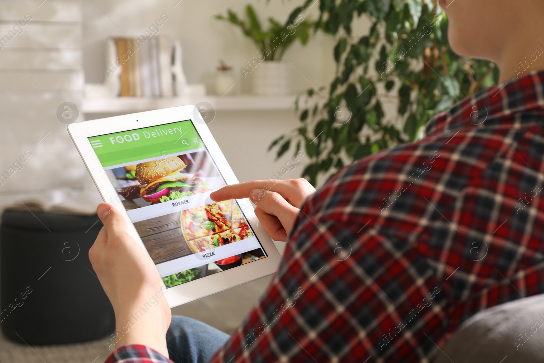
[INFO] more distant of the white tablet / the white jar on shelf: The white jar on shelf.
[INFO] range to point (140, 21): 2277 mm.
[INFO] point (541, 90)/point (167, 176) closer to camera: Point (541, 90).
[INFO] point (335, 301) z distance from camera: 608 mm.
